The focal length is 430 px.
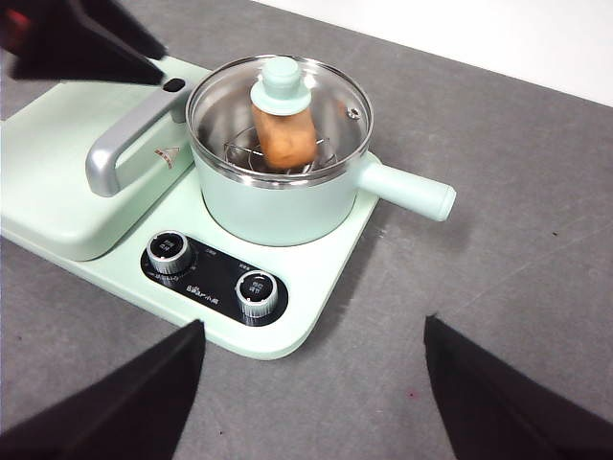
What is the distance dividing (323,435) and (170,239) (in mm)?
204

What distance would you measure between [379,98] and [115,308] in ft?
1.45

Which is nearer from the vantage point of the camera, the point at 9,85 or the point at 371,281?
the point at 371,281

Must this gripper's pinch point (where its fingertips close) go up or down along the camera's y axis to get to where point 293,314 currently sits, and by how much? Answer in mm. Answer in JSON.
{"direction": "down", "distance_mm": 41}

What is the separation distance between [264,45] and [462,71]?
1.024 feet

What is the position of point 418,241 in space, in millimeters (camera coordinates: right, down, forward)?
(114, 15, 471)

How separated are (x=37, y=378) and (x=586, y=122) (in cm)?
72.3

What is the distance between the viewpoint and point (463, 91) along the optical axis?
0.64m

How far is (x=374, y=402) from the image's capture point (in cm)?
36.8

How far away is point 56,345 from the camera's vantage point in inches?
14.92

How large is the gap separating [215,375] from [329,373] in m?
0.10

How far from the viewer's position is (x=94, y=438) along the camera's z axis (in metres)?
0.07

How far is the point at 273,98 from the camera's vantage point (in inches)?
13.34

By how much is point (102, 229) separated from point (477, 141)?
0.46m

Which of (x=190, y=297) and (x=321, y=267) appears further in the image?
(x=321, y=267)

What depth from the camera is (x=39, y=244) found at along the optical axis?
36.6 cm

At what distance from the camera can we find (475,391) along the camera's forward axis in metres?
0.09

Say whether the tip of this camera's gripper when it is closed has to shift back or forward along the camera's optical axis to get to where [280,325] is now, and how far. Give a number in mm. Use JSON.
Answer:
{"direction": "forward", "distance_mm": 222}

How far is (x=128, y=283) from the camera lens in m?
0.36

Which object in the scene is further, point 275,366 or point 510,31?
point 510,31

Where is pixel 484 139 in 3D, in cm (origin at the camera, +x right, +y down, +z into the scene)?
(22.8, -11.9, 58.1)

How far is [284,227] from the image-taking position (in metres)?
0.37

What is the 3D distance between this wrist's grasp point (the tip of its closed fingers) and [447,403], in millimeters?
38

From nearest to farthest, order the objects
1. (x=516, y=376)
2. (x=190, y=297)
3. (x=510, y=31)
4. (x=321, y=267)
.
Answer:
(x=516, y=376), (x=190, y=297), (x=321, y=267), (x=510, y=31)

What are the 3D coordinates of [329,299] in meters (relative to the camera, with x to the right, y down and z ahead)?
(0.016, 0.070, 0.424)

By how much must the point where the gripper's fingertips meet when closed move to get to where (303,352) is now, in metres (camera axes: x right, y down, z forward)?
(-0.011, 0.082, 0.267)

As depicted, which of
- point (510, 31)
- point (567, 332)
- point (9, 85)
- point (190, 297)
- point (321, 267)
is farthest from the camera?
point (510, 31)
